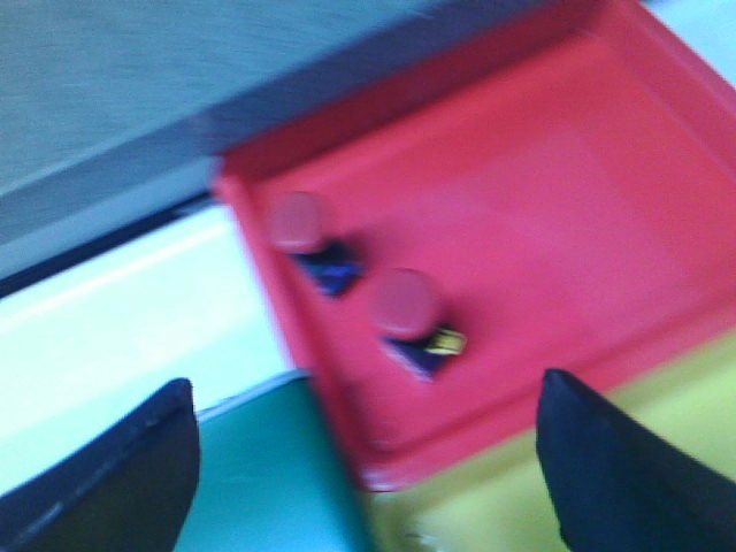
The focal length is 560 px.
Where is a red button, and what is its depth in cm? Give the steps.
Pixel: (407, 299)
Endpoints: (408, 269), (408, 339)
Apparent size = 339 - 269 = 70 px
Real size ≈ 3.6 cm
Distance = focal length × real size / apparent size = 560 × 3.6 / 70 = 28.8 cm
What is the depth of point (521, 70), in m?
0.42
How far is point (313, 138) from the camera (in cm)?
40.2
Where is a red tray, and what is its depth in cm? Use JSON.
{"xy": [558, 186], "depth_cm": 38.0}
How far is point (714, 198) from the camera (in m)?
0.36
